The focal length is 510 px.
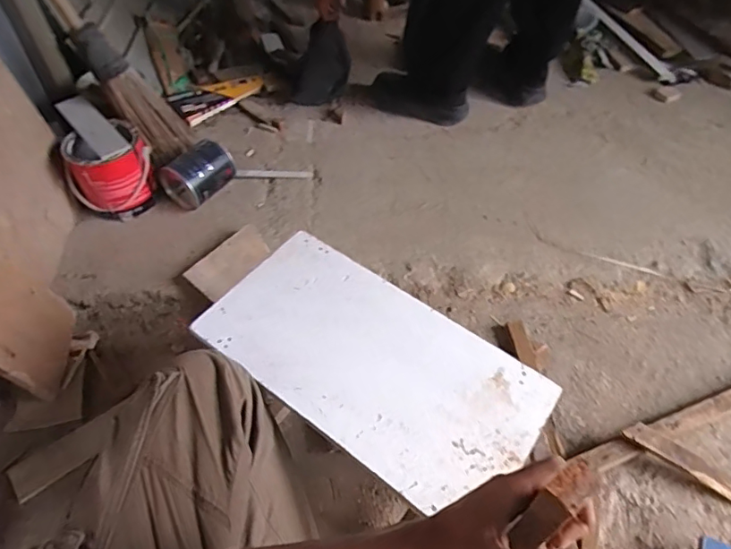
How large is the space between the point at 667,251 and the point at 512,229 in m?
0.324

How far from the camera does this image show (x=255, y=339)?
65.5 centimetres

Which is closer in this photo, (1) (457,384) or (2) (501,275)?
(1) (457,384)

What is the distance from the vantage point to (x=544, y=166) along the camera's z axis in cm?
121.8

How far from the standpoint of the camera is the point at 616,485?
2.649ft

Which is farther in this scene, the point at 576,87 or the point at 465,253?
the point at 576,87

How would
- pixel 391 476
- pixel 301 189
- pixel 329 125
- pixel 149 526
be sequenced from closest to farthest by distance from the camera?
pixel 149 526 < pixel 391 476 < pixel 301 189 < pixel 329 125

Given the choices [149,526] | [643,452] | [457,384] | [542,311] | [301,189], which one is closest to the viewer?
[149,526]

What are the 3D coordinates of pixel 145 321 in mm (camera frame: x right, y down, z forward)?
(-427, 90, 998)

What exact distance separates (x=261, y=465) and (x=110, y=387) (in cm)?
45.4

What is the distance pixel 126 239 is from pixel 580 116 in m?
1.158

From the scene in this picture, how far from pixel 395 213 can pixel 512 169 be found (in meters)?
0.307

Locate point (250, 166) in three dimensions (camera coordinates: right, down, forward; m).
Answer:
(-0.292, -0.274, 1.293)

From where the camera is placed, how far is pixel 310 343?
2.158ft

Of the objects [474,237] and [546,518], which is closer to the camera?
[546,518]

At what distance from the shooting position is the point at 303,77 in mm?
1330

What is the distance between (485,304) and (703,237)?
1.653 feet

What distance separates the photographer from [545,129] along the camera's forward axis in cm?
131.2

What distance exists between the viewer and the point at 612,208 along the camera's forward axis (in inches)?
44.22

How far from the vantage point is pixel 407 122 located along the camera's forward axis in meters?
1.354

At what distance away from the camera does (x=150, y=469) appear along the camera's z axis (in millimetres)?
491

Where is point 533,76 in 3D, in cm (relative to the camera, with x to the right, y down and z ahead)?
(43.7, -51.4, 132.2)

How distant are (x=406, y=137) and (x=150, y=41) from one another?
29.81 inches
